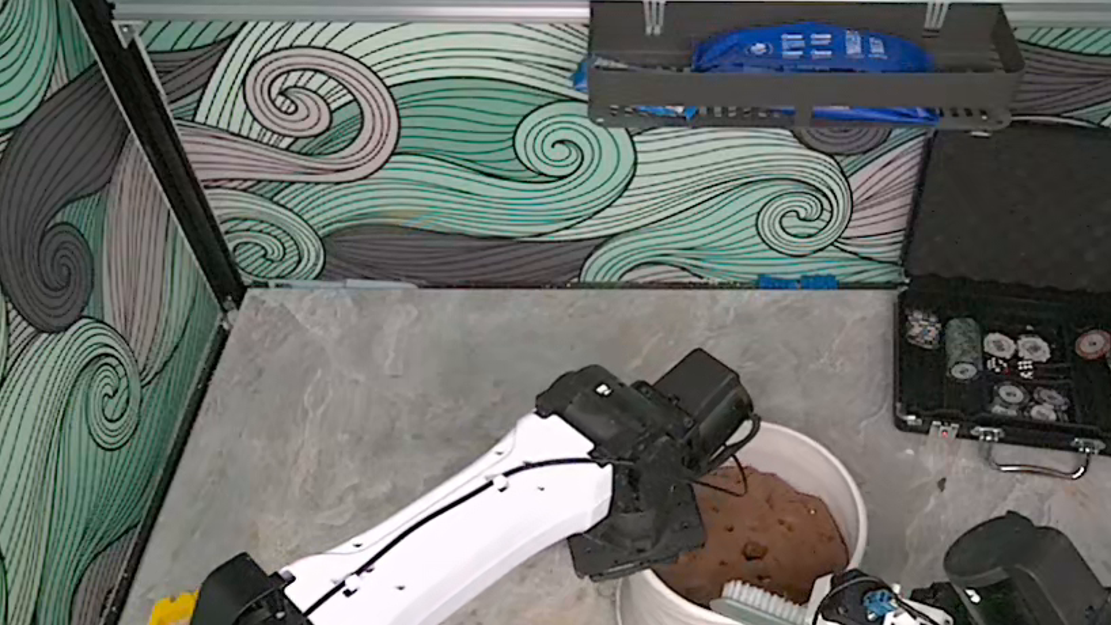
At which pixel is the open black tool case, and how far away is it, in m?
(1028, 328), 1.191 m
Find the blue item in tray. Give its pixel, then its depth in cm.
(765, 48), 94.6 cm
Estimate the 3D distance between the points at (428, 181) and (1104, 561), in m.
0.85
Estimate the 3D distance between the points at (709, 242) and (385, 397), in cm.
43.5
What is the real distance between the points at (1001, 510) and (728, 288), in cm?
43.4
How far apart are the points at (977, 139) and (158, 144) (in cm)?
88.9
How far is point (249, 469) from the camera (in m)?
1.05
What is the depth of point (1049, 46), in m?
1.03
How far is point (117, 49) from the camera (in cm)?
98.9
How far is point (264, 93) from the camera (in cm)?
106.6
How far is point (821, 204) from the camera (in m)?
1.19
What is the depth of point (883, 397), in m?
1.13
